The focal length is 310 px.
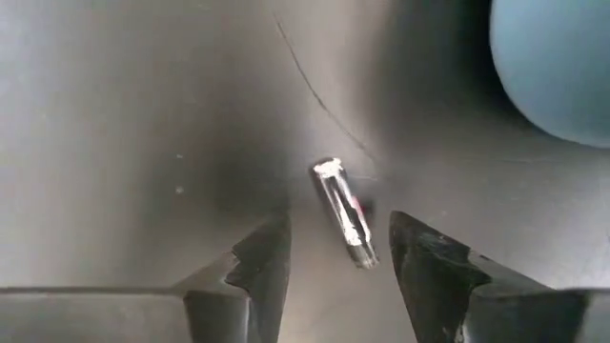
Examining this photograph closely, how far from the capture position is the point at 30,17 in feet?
0.34

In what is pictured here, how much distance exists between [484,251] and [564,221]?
0.04 metres

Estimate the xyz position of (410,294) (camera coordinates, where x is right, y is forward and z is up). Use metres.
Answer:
(0.029, 0.087, -0.034)

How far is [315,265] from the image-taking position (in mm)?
128

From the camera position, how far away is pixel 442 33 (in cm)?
11.6

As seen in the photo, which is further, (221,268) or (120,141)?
(120,141)

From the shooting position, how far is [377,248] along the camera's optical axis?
129 millimetres

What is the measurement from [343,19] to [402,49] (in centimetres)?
2.5

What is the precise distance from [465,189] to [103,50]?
0.15m

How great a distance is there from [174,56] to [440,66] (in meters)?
0.10

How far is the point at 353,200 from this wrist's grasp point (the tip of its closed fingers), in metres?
0.02

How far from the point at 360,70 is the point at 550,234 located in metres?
0.11

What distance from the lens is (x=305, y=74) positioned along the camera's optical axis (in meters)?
0.12

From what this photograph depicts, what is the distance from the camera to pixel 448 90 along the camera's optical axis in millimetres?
121

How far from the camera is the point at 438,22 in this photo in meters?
0.12

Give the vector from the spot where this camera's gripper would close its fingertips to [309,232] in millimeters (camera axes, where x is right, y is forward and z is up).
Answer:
(-10, 16, -6)

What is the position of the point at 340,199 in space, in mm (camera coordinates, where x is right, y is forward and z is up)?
(13, 119, -10)

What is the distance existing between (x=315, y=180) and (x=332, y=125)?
0.02 m

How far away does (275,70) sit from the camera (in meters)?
0.12

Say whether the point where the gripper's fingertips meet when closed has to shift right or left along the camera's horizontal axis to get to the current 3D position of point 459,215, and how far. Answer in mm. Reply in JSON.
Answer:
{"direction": "right", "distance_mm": 54}

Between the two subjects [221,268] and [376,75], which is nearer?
[221,268]

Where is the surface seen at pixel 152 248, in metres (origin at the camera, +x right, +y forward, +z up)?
(-0.061, 0.121, -0.030)

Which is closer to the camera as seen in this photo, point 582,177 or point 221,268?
point 221,268

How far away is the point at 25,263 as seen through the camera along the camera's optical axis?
117 mm

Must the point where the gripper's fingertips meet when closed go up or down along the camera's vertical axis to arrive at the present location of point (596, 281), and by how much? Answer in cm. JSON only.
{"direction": "down", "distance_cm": 3.2}
